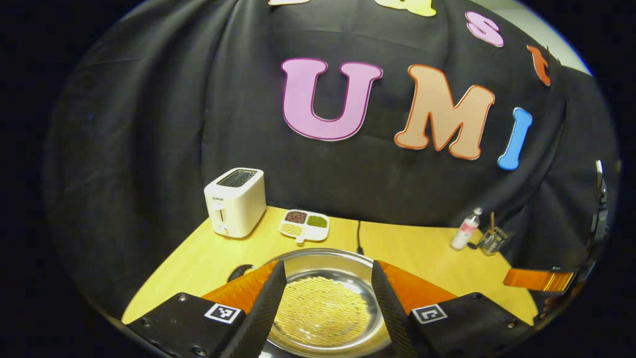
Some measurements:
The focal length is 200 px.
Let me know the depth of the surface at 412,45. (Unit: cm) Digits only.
41.4
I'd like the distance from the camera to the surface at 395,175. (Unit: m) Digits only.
0.603
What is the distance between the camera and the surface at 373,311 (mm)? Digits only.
281
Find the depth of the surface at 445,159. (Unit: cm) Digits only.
55.1
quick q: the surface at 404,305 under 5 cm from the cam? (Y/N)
N
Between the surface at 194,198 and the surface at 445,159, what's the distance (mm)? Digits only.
909
